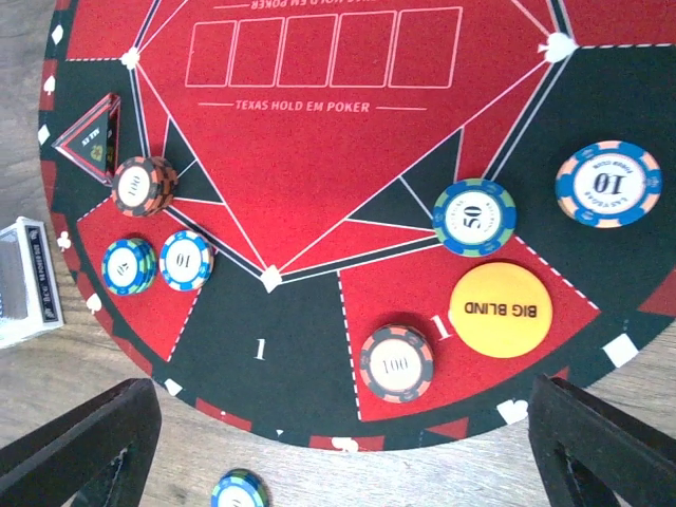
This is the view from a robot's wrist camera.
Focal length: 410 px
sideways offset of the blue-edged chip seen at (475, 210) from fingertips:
3 in to the right
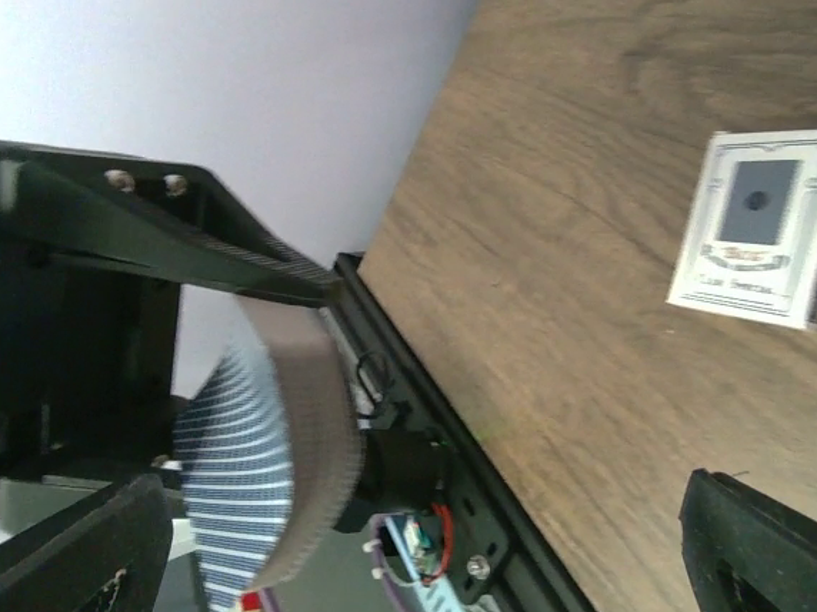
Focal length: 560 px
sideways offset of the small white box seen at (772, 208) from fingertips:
6 in to the right
